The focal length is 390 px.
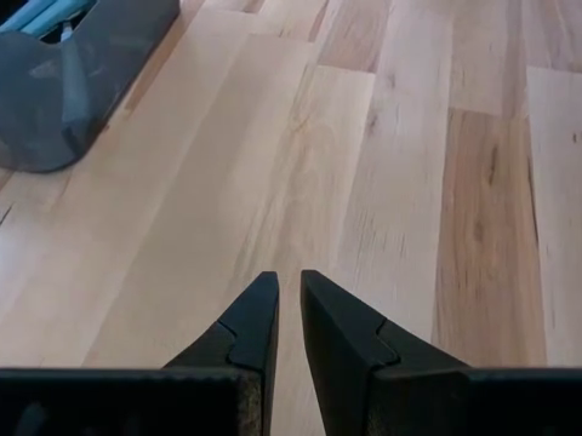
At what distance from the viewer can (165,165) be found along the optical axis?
0.681ft

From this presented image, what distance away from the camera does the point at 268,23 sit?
27.7 centimetres

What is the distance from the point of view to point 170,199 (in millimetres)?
196

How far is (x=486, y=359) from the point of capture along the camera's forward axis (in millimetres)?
162

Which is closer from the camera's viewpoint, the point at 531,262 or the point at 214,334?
the point at 214,334

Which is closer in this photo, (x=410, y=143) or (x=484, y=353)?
(x=484, y=353)

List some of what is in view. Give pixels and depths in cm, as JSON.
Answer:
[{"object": "gray bin", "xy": [36, 98], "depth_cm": 16.9}]

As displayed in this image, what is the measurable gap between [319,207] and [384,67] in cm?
11.6

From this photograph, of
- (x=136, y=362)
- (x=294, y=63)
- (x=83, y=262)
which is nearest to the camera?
(x=136, y=362)

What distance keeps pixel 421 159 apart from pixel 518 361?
0.344ft

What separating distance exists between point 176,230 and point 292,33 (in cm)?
16.8

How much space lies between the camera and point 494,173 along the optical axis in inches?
8.31

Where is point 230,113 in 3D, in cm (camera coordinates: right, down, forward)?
(-3.6, -6.2, 22.9)

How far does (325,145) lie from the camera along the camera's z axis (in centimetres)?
21.8

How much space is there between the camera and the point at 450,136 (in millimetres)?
224

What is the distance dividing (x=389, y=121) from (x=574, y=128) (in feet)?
0.33

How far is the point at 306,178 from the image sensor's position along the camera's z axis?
0.676 ft

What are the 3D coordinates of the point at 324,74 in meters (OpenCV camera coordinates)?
(0.020, -0.090, 0.249)
